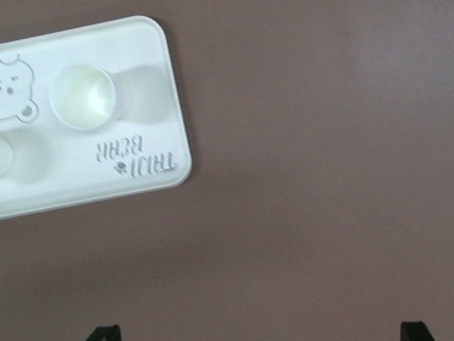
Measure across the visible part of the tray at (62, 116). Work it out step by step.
Real size: about 22.4 cm
Edges: (46, 35), (80, 203)
Apparent size = sqrt((80 - 46)^2 + (203 - 35)^2) = 171 px
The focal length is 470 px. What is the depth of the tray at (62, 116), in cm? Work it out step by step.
Depth = focal length * real size / apparent size = 470 * 22.4 / 171 = 61.6 cm
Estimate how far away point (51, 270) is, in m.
0.647
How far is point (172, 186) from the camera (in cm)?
62.7
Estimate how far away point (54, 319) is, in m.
0.655
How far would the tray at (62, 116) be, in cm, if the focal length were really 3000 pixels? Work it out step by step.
Depth = focal length * real size / apparent size = 3000 * 22.4 / 171 = 393.0 cm
